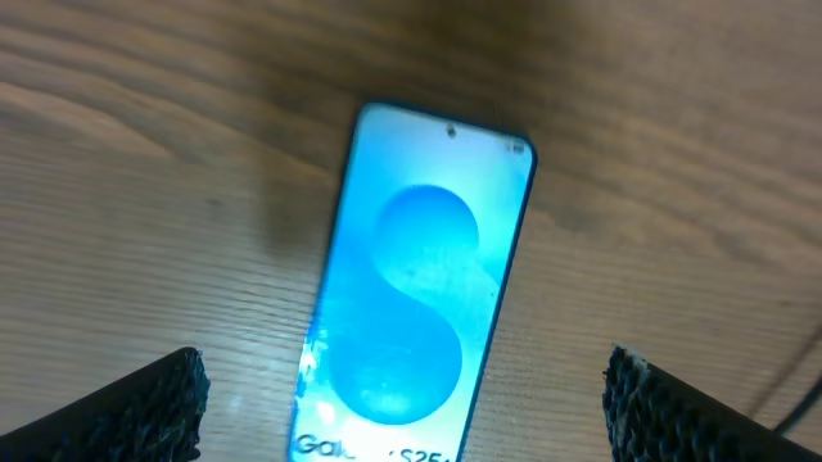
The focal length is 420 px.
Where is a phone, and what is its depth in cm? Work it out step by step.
Location: (438, 171)
Edge pixels: (323, 278), (496, 318)
Apparent span = √((496 − 323)² + (318 − 278)²) = 178 px
Actual span ≈ 7.3 cm
Depth = focal length × actual span ÷ apparent span = 420 × 7.3 ÷ 178 = 17.2 cm
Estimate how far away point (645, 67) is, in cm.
18.0
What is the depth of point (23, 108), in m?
0.153
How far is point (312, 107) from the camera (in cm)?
16.5
